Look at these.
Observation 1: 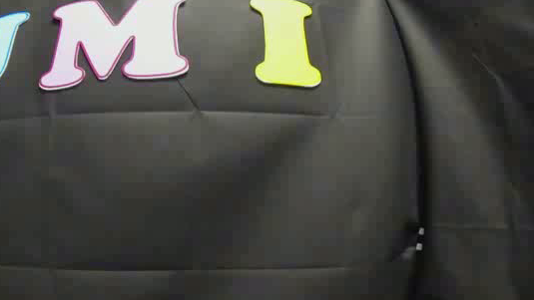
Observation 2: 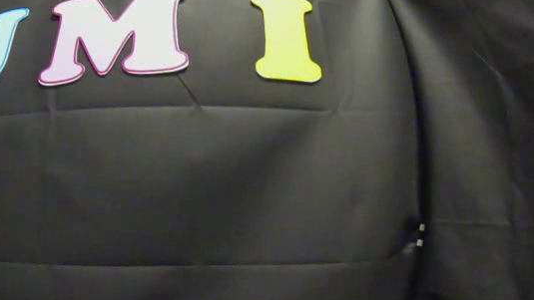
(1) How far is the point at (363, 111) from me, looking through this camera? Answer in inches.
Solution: approx. 32.1in
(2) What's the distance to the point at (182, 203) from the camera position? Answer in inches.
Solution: approx. 25.6in
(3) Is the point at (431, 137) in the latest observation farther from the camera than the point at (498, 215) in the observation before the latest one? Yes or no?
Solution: yes
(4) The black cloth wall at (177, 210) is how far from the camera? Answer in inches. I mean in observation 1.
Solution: approx. 25.4in
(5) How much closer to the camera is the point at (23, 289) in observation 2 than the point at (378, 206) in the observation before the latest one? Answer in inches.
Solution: 10.4in
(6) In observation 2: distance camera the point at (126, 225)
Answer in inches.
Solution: approx. 23.9in
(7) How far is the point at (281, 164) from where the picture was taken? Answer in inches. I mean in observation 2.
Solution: approx. 28.6in
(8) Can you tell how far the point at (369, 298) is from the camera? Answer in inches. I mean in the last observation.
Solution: approx. 28.1in
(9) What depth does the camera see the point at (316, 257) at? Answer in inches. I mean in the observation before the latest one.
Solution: approx. 27.3in
